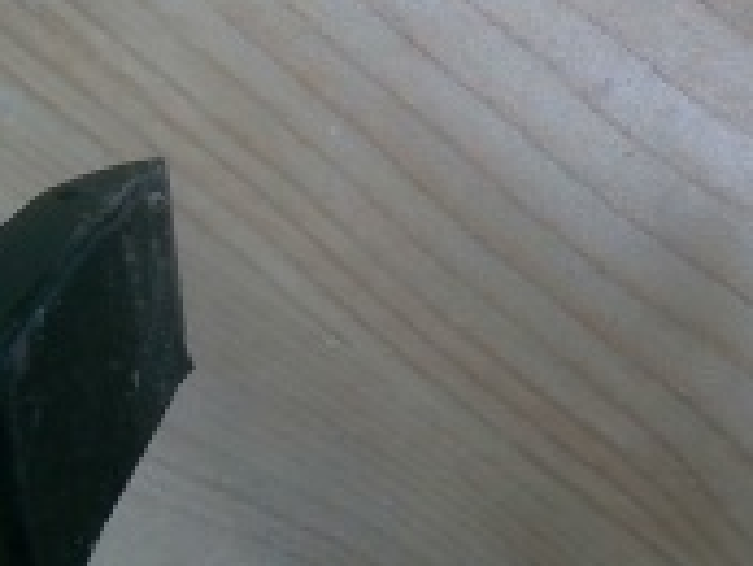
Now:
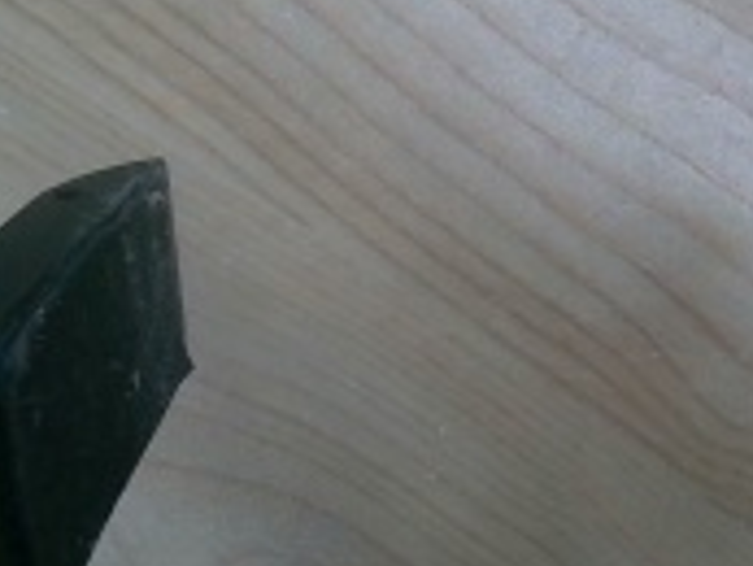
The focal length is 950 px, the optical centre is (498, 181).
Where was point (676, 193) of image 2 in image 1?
[716, 318]
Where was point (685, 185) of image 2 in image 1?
[725, 310]
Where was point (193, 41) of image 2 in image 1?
[237, 153]
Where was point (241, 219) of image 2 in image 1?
[280, 334]
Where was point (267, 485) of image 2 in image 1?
out of view
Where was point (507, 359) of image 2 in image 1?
[541, 480]
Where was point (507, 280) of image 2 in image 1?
[544, 401]
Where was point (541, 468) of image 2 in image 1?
out of view
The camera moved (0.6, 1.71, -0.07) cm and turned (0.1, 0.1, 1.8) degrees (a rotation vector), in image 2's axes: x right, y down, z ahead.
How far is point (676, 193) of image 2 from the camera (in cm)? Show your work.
Match in image 1: (716, 318)
Lens distortion: small
Corrected for the turn = (716, 318) rotated by (-0.1, -0.1, -1.8) degrees = (719, 313)
Parallax in y = 313 - 193 = 120 px
Pixels from centre = 313 - 181 = 132 px
Depth = (focal length * move down - pixels from centre * move ahead) / parallax = (950 * 1.71 - 132 * (-0.07)) / 120 = (1624.5 - (-9.24)) / 120 = 1633.74 / 120 = 13.6 cm
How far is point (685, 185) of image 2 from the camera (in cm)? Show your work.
Match in image 1: (725, 310)
Lens distortion: small
Corrected for the turn = (725, 310) rotated by (-0.1, -0.1, -1.8) degrees = (727, 304)
Parallax in y = 304 - 185 = 119 px
Pixels from centre = 304 - 181 = 123 px
Depth = (focal length * move down - pixels from centre * move ahead) / parallax = (950 * 1.71 - 123 * (-0.07)) / 119 = (1624.5 - (-8.61)) / 119 = 1633.11 / 119 = 13.7 cm
